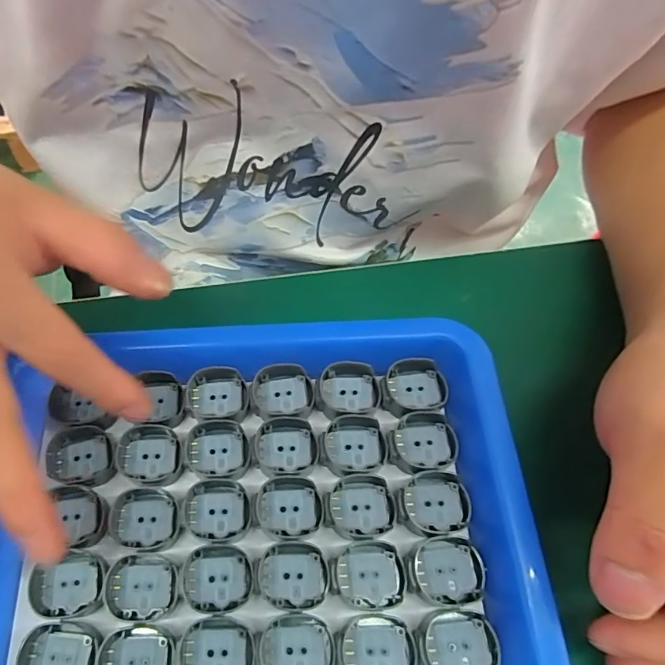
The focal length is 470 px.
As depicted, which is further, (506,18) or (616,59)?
(616,59)

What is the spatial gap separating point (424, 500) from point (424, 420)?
0.119 feet

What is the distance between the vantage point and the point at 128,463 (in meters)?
0.186

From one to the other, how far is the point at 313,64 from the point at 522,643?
23.0 centimetres

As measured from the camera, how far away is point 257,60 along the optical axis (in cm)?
20.4

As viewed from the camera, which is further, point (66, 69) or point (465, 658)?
point (66, 69)

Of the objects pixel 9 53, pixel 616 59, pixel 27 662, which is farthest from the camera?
pixel 616 59

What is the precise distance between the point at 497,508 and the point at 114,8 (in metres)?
0.239

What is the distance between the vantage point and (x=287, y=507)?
18.4 cm

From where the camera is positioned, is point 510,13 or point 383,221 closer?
point 510,13

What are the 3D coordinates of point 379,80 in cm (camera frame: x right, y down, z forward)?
(1.4, -9.5, 20.6)

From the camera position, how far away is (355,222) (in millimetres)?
258

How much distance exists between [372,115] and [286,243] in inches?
2.88

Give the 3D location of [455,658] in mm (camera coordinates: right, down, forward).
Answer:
(43, 118, 163)

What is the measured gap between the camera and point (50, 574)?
0.159 meters

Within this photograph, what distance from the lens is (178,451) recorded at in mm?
192

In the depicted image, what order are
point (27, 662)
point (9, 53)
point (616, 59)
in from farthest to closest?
1. point (616, 59)
2. point (9, 53)
3. point (27, 662)

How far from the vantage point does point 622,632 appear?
154 millimetres

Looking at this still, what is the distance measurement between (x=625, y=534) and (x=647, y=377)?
5.5cm

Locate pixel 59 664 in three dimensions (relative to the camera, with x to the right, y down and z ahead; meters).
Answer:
(-0.101, 0.123, 0.143)

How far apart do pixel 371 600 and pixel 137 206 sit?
220 millimetres

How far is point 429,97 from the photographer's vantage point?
208 millimetres

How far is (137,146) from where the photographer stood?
0.769 feet
